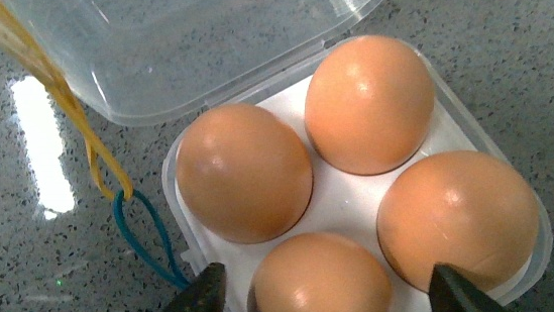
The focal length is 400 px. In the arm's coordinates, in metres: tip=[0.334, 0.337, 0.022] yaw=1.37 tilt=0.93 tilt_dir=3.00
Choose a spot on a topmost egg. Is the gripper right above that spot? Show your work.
Topmost egg: pixel (370, 95)
Going straight down, the gripper lands at: (320, 277)
Offset right in the picture ≈ 0.015 m
Offset up in the picture ≈ 0.051 m
Picture right, in the arm's axes = (cos(yaw), sin(yaw)) = (cos(1.37), sin(1.37)) = (0.199, 0.980)
Picture up, in the arm's axes = (-sin(yaw), cos(yaw)) = (-0.980, 0.199)
Move = offset right × picture right + offset up × picture up = 0.015 × (0.199, 0.980) + 0.051 × (-0.980, 0.199) = (-0.047, 0.025) m
Goal = tip + move = (0.334, 0.337) + (-0.047, 0.025) = (0.287, 0.362) m
Length of the move = √((-0.047)² + 0.025²) = 0.053 m
Lined up (within 0.02 m)? 0.053 ≥ 0.02, so no
